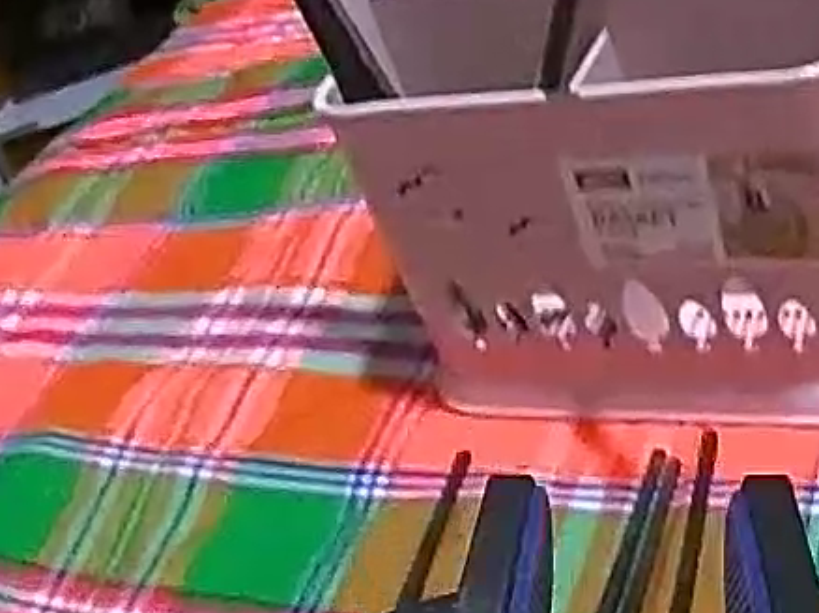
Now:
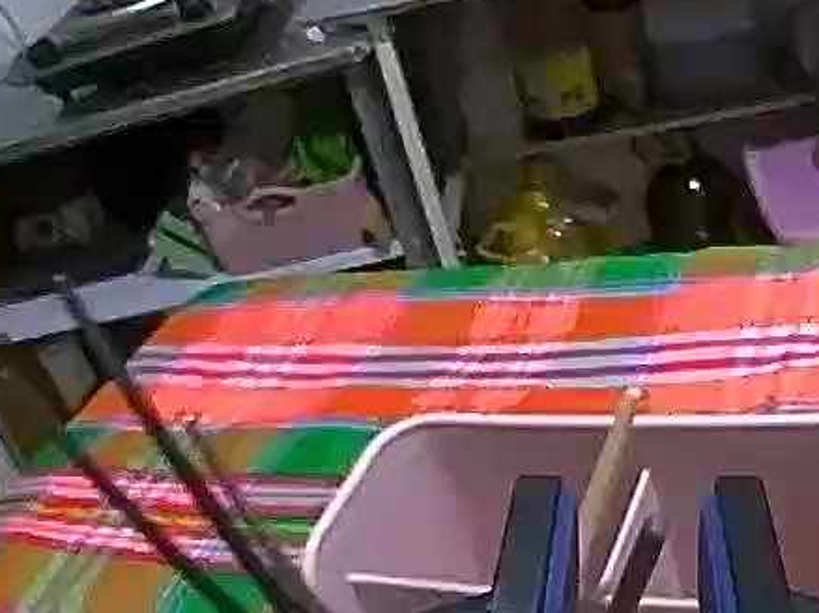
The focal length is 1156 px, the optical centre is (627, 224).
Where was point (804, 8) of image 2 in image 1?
out of view
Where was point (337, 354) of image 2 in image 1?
hidden
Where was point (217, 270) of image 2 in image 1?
hidden
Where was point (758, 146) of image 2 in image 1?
out of view
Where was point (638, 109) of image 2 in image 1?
out of view
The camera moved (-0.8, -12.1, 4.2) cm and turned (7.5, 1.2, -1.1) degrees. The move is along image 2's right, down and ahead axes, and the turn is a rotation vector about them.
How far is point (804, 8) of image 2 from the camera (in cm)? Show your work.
Same point in image 1: out of view, so can't triangulate
Estimated depth ≈ 167.5 cm
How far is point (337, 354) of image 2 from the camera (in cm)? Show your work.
Same point in image 1: hidden, so can't triangulate
Estimated depth ≈ 64.5 cm
